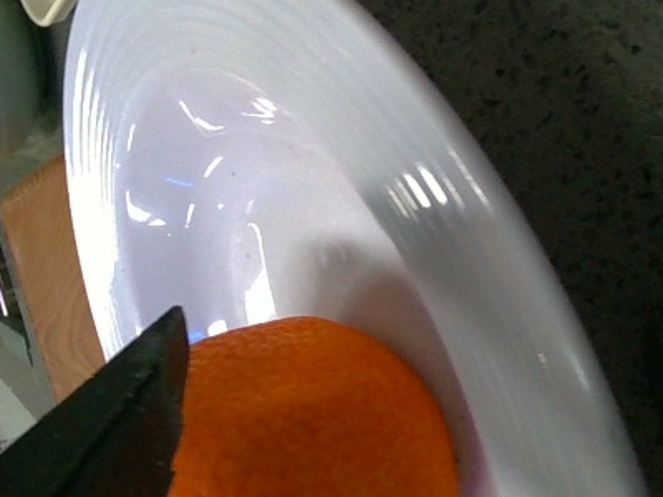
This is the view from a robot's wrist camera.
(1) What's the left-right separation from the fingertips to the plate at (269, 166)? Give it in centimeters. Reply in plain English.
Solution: Relative to the jaws, the side-to-side position of the plate at (269, 166) is 3 centimetres left.
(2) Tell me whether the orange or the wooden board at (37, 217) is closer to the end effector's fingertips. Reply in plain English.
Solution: Comparing the orange with the wooden board at (37, 217), the fingertips are nearer to the orange.
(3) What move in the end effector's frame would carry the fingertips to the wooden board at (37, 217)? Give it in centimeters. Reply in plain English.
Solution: The hand-frame displacement from the fingertips to the wooden board at (37, 217) is 20 centimetres left, 15 centimetres down and 25 centimetres forward.
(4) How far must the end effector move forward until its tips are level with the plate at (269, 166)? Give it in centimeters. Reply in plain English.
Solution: In the pointing direction, the distance still to close between the jaws and the plate at (269, 166) is 7 centimetres.
